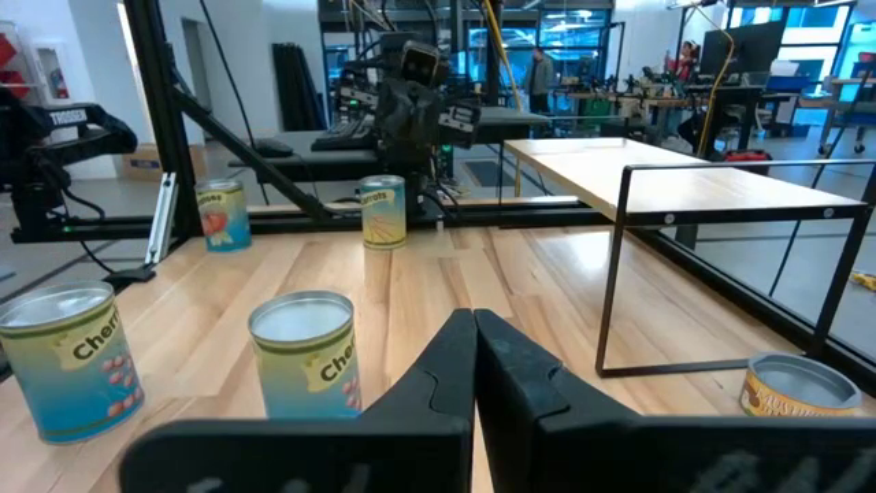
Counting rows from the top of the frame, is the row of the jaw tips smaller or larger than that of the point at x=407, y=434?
smaller
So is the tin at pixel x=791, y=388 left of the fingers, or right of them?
right
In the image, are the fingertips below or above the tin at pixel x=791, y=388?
above
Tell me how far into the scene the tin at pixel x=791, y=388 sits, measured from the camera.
32.3 cm
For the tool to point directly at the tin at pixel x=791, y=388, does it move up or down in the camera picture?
down
